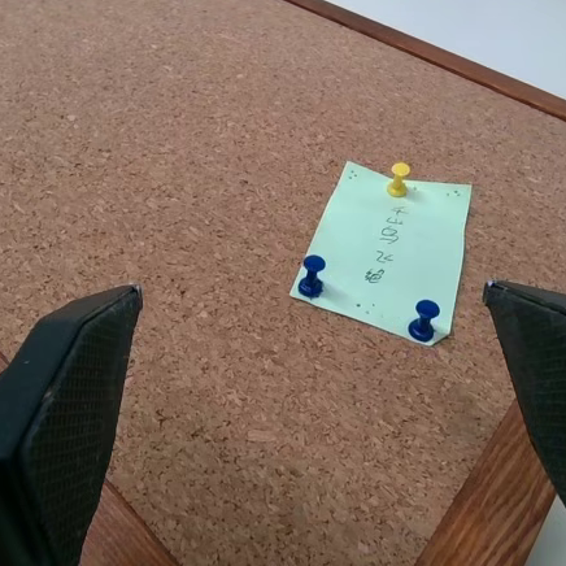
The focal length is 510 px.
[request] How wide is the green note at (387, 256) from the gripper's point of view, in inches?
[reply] Best guess: 2.2 inches.
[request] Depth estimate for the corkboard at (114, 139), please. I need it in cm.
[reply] Looks like 23.1 centimetres.
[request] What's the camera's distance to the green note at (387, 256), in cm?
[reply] That's 19.1 centimetres.
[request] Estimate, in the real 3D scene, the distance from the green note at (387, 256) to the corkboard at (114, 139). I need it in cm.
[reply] Looks like 13.2 centimetres.
